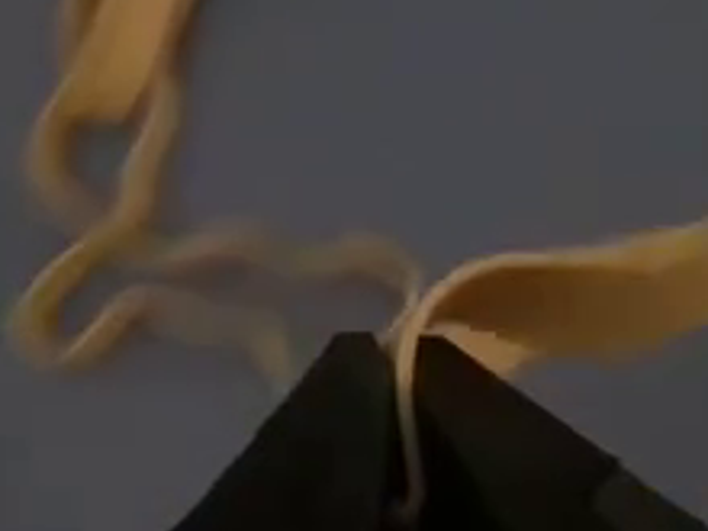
The spot at pixel 584,230 appears at a camera distance of 31cm.
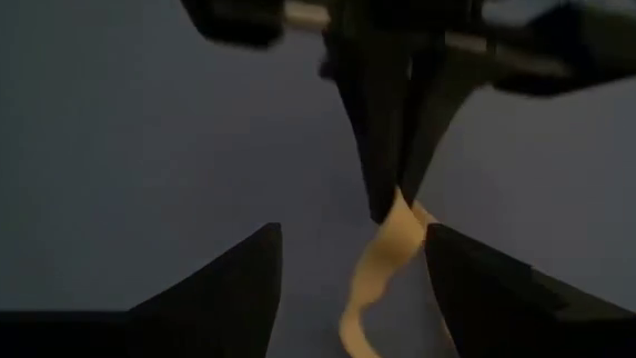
The spot at pixel 106,244 appears at a camera distance of 19cm.
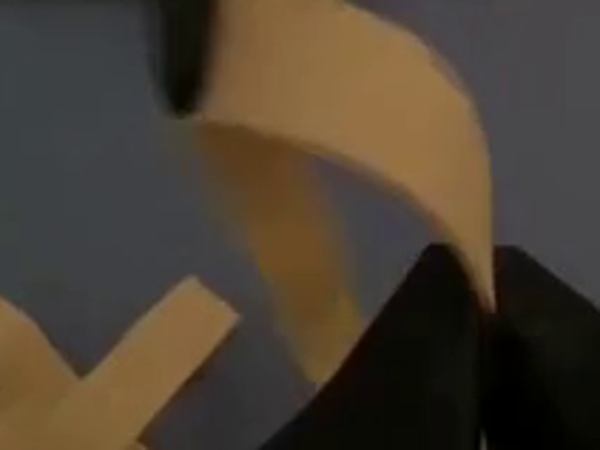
The spot at pixel 44,75 appears at a camera distance of 31cm.
